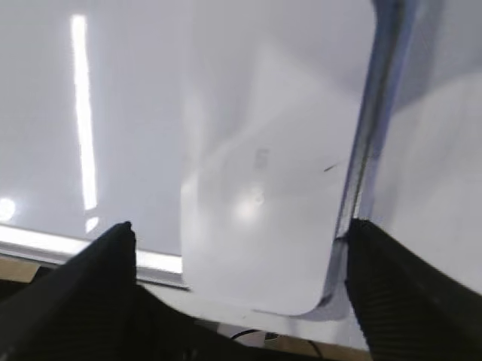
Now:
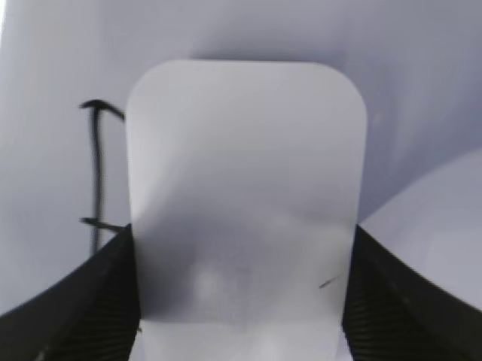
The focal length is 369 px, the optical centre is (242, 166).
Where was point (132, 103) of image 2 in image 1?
out of view
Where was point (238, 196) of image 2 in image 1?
out of view
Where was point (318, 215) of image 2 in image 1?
out of view
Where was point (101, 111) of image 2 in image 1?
out of view
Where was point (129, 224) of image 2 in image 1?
on the gripper
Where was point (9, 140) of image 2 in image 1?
out of view
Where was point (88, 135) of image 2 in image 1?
out of view
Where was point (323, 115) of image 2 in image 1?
out of view
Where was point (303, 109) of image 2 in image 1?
out of view
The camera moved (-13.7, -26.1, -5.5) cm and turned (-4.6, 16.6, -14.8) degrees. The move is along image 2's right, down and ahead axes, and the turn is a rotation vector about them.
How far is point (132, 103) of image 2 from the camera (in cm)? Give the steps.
Match in image 1: out of view, so can't triangulate
Depth by eye ≈ 9.3 cm
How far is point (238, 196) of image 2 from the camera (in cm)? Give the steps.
Match in image 1: out of view, so can't triangulate
Depth by eye ≈ 9.7 cm
